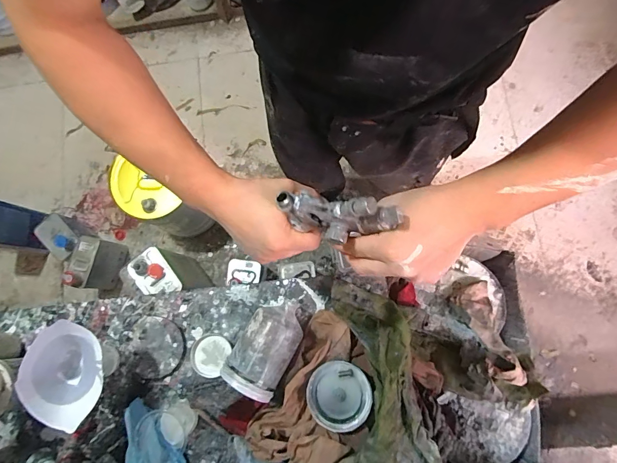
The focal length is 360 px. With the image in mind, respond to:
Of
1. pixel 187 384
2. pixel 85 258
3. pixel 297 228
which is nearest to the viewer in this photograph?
pixel 297 228

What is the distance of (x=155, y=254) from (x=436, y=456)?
833mm

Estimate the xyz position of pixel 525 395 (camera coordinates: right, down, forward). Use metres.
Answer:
(0.508, 0.385, 0.865)

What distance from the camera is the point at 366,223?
1.102 ft

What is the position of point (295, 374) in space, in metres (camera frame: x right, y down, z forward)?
(-0.020, 0.218, 0.549)

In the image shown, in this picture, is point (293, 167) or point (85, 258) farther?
point (85, 258)

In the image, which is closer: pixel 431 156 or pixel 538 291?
pixel 431 156

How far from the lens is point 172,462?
55.4 cm

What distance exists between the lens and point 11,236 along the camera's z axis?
1.13 m

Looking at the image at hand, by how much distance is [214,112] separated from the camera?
137.6cm

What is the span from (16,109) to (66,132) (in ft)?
0.68

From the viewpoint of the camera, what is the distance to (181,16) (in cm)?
145.5

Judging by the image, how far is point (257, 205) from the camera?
36.8 centimetres

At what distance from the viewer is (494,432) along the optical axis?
0.87 m

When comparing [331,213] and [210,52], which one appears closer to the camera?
[331,213]

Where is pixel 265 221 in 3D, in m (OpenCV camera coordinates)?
(-0.044, -0.011, 0.365)

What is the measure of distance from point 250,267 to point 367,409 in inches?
27.09

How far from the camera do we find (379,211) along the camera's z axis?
32.3 centimetres

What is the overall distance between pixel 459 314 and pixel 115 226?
1196 millimetres

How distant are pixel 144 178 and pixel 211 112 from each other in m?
0.45

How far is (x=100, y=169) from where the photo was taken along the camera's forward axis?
1.37 metres

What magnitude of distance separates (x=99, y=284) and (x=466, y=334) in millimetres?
1147

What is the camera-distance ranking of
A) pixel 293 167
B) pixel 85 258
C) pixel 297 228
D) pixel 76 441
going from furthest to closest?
1. pixel 85 258
2. pixel 293 167
3. pixel 76 441
4. pixel 297 228
